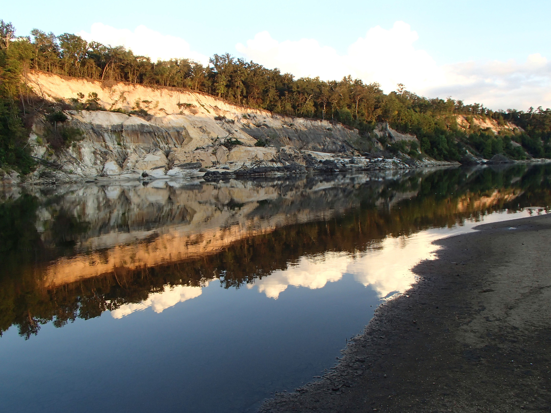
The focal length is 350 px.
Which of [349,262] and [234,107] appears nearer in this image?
[349,262]

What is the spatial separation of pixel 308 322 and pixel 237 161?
53807 mm

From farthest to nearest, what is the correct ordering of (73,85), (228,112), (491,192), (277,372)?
(228,112) → (73,85) → (491,192) → (277,372)

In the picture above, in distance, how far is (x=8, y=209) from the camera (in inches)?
869

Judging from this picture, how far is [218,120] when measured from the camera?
67.5 meters

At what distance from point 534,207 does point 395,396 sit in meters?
20.3

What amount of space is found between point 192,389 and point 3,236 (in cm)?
1467

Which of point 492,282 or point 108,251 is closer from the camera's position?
point 492,282

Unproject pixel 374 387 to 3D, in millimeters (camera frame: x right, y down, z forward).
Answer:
(1255, 2293, 4441)

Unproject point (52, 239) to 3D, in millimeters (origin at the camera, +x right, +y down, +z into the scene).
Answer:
(-9120, 1356, 14359)

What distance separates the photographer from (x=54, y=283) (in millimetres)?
9250

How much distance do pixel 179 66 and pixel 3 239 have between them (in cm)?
6697

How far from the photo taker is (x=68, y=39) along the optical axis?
59.7 meters

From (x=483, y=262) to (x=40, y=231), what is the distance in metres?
17.5

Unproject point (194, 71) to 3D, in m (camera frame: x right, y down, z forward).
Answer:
(-17.30, -28.91, 75.25)

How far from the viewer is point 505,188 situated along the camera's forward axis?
103 feet

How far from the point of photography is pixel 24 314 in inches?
293

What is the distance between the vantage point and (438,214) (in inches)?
733

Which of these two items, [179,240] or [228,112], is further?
[228,112]

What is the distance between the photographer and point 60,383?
5.09 meters

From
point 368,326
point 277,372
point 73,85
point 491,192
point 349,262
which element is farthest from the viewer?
point 73,85

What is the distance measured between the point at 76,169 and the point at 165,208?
3300 centimetres

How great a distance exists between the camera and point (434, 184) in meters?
37.8
